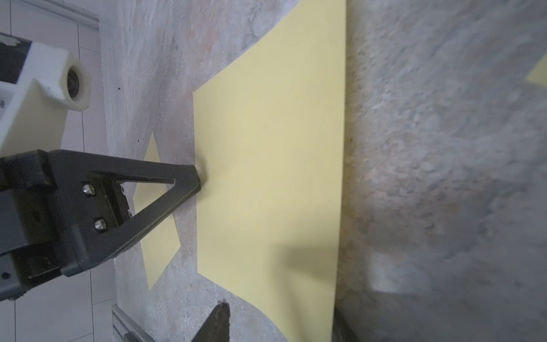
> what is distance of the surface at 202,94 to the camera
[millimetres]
About 181 mm.
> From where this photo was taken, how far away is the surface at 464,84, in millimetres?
64 mm.
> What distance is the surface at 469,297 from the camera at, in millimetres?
Depth: 60 mm.
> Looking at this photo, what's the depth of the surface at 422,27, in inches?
About 2.9 in from the camera.
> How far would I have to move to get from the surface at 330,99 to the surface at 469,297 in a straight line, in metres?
About 0.076 m apart.
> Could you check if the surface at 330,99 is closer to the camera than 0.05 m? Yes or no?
no
